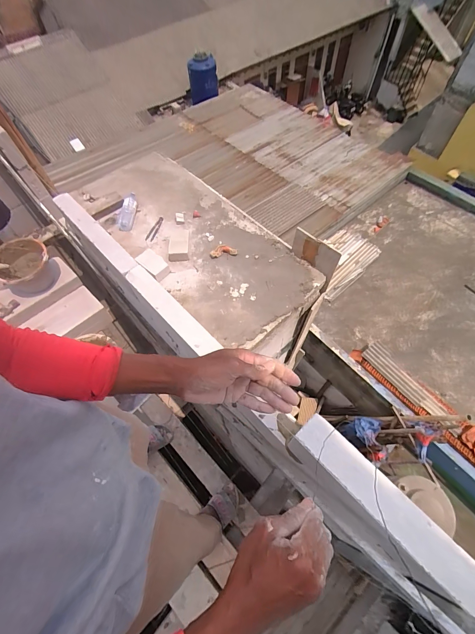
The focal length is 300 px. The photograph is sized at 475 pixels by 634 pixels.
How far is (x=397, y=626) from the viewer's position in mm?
1006

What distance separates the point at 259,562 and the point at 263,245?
1831 mm

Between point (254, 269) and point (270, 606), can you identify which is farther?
point (254, 269)

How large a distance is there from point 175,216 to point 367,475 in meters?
1.954

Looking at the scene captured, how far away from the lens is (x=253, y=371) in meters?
0.412

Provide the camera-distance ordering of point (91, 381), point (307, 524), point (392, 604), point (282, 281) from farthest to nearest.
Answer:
point (282, 281) > point (392, 604) > point (91, 381) > point (307, 524)

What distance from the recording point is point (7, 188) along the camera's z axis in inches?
76.88

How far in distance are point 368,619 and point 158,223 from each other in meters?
2.278

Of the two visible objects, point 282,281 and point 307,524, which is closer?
point 307,524

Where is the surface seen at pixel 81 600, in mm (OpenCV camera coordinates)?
(-160, 291, 306)

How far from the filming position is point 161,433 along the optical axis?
1373 millimetres

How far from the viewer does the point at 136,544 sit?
1.338 feet

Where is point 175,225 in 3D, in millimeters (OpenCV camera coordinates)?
(-432, -635, 2075)

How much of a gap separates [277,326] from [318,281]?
40.1cm

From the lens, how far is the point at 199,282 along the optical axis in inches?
73.23

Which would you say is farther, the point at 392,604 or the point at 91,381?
the point at 392,604

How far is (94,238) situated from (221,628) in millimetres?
1240

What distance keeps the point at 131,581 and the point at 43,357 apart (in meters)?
0.323

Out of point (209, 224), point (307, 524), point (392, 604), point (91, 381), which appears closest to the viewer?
point (307, 524)

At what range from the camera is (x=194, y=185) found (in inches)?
86.49

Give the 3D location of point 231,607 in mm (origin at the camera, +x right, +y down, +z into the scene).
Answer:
(-6, 300, 308)

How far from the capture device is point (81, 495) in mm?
342

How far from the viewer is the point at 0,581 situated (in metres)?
0.218
